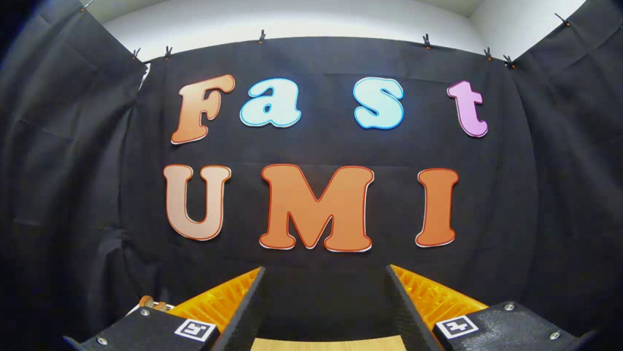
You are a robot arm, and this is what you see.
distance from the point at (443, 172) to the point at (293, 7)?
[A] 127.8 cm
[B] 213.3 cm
A
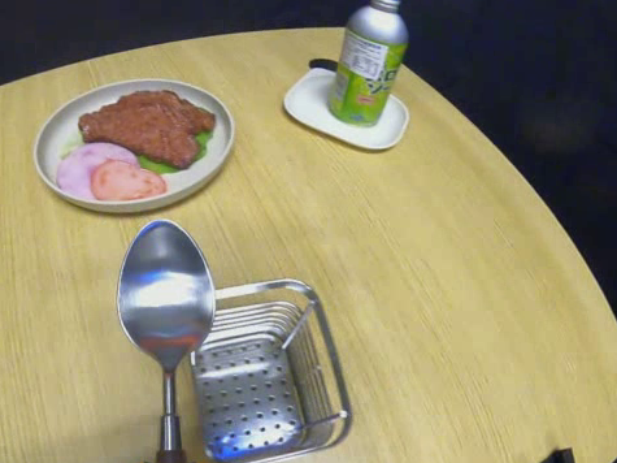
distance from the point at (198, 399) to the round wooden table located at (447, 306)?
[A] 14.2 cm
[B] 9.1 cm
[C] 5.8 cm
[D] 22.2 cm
D
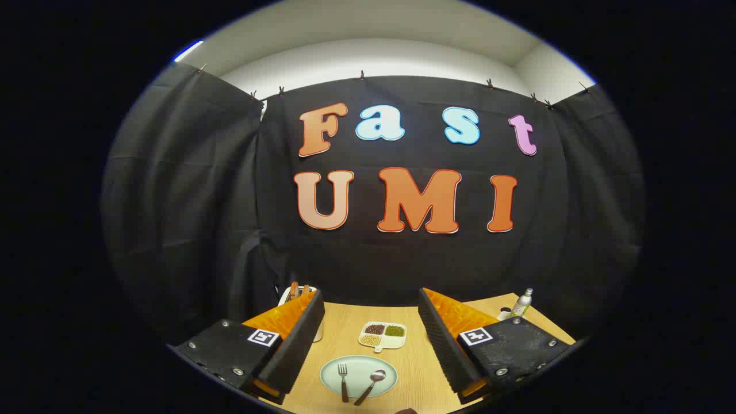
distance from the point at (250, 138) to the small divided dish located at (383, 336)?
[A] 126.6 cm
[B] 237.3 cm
A
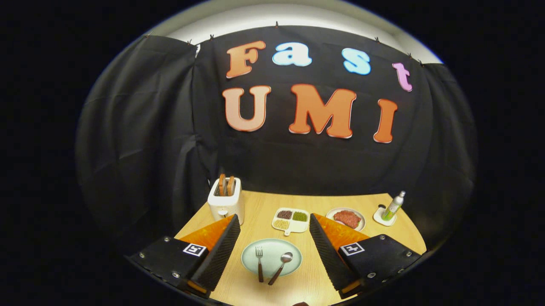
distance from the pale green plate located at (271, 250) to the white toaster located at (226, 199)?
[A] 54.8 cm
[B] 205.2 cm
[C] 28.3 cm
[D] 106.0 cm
C
